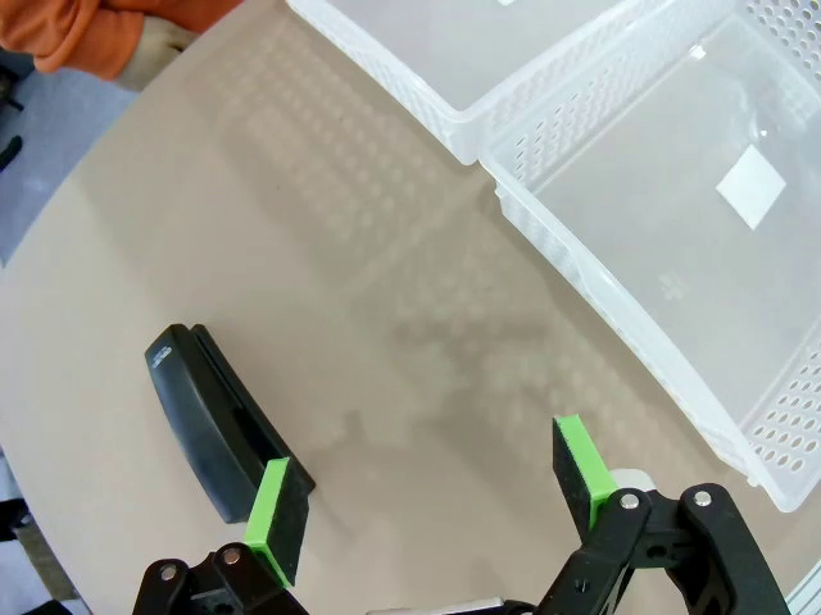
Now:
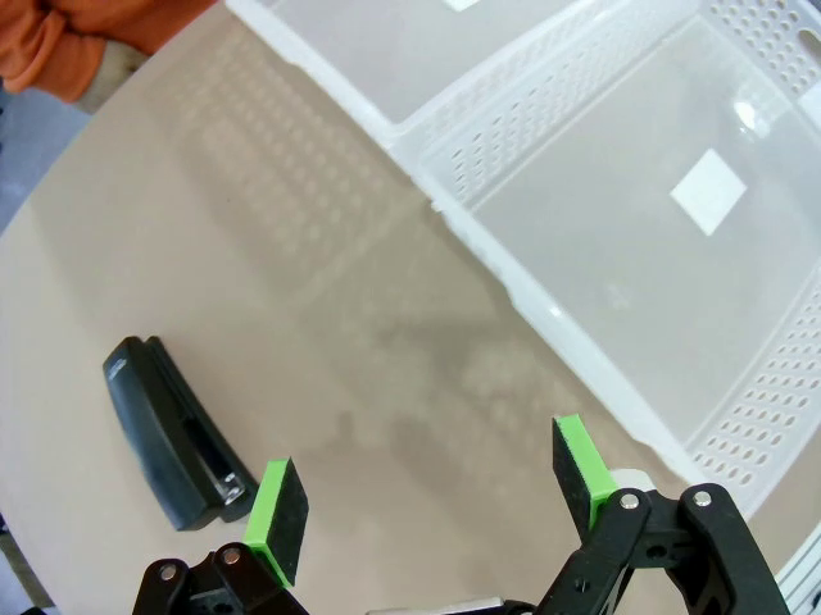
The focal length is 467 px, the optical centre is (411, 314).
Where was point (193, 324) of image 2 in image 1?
[239, 313]
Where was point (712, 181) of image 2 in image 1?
[754, 177]
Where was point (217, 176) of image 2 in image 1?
[264, 163]
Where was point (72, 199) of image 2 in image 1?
[109, 187]
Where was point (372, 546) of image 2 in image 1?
[423, 538]
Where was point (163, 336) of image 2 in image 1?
[209, 324]
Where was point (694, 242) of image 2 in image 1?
[741, 235]
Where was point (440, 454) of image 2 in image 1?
[495, 444]
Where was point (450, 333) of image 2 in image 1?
[506, 322]
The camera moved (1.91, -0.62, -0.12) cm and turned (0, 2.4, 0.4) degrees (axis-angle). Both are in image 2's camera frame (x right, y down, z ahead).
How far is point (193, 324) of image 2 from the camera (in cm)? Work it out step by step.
Same point in image 1: (239, 313)
Lens distortion: too large to triangulate
Depth by eye ≈ 26.2 cm
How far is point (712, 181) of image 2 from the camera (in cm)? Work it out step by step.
Same point in image 1: (754, 177)
Lens distortion: too large to triangulate
Depth by eye ≈ 23.7 cm
